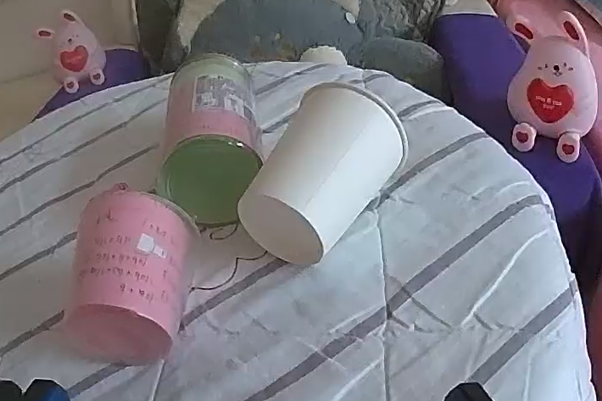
<question>How wide does the white paper cup near column 345, row 144 measure?</question>
<answer>57 mm</answer>
<question>length the white paper cup near column 345, row 144 please</question>
<answer>105 mm</answer>
<question>So how far away from us is the white paper cup near column 345, row 144 in this picture?</question>
<answer>268 mm</answer>
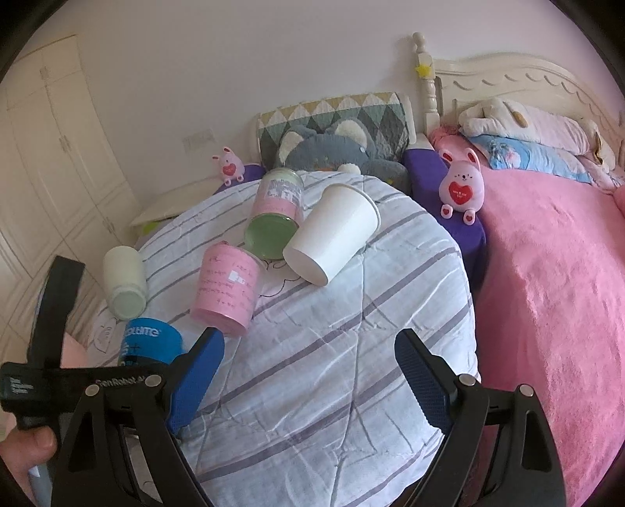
<question>So how far away from us is the pink cup near column 231, row 279 in this picture?</question>
<answer>201 mm</answer>
